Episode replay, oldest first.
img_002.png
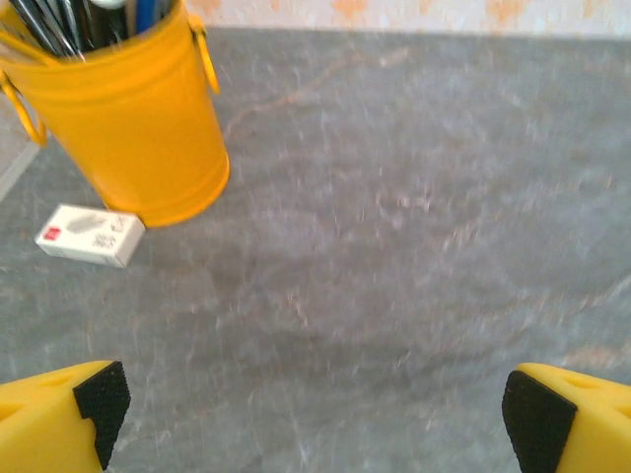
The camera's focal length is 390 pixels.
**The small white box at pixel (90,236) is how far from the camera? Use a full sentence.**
The depth of the small white box at pixel (90,236) is 9.4 inches.

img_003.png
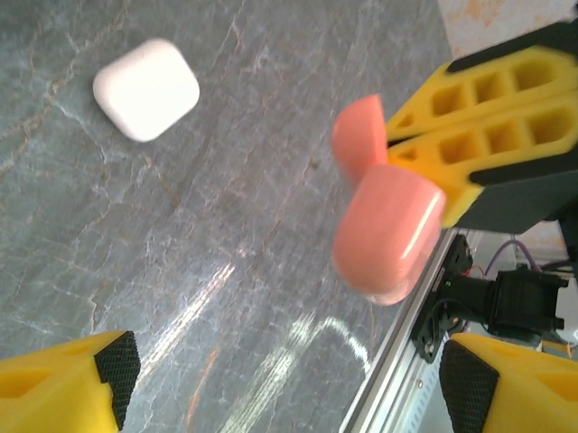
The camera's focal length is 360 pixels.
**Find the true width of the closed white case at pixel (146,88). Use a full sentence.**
The width across the closed white case at pixel (146,88) works out to 2.3 inches.

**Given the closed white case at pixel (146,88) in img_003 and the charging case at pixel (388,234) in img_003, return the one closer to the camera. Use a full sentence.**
Of the closed white case at pixel (146,88) in img_003 and the charging case at pixel (388,234) in img_003, the one in front from the camera's view is the charging case.

